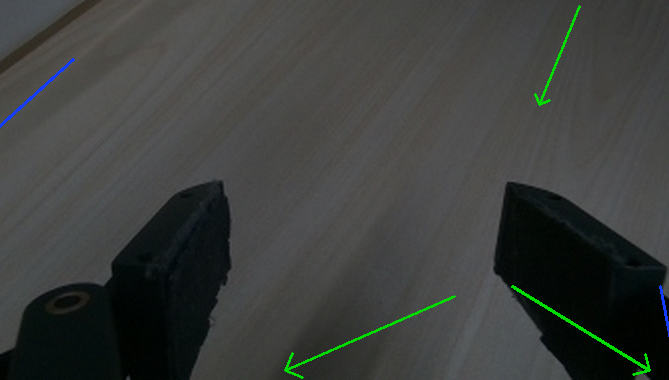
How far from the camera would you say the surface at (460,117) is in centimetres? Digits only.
18.4
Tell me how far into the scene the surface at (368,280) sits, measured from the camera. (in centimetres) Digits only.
14.7
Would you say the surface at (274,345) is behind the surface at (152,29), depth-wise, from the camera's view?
no
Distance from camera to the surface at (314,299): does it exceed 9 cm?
yes
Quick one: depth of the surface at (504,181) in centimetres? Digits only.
17.3
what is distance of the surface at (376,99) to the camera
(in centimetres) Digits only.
18.2
